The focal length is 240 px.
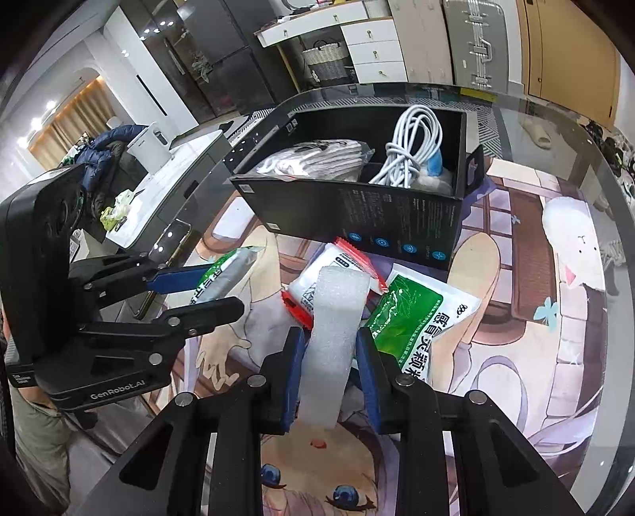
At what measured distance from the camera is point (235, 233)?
10.29 inches

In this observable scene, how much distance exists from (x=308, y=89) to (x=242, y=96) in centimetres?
59.9

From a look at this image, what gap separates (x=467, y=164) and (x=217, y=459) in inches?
8.49

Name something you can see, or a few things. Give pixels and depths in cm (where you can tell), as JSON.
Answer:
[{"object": "white foam strip", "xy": [328, 337], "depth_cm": 11.4}, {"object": "counter", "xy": [536, 348]}]

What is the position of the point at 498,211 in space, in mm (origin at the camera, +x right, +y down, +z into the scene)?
(154, -58, 177)

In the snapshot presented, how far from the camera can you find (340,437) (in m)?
0.134

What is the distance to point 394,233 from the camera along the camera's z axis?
0.520ft

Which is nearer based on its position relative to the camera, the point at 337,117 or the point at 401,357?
the point at 401,357

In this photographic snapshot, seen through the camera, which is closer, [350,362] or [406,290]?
[350,362]

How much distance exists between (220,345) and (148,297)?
160 mm

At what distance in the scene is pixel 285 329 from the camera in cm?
18.5

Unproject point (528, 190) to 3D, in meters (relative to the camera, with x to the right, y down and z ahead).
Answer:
(0.204, -0.086, 0.176)

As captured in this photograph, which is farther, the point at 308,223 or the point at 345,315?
the point at 308,223

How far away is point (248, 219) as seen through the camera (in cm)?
26.6

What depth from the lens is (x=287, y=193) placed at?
168 mm

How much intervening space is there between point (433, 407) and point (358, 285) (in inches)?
2.82

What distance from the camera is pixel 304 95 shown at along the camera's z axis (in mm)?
486

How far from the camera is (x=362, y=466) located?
0.119m
